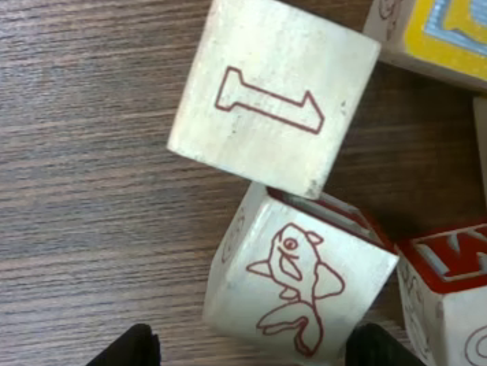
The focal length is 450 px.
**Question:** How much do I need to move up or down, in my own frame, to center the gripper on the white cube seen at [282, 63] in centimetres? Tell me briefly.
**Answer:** Roughly 6 centimetres up.

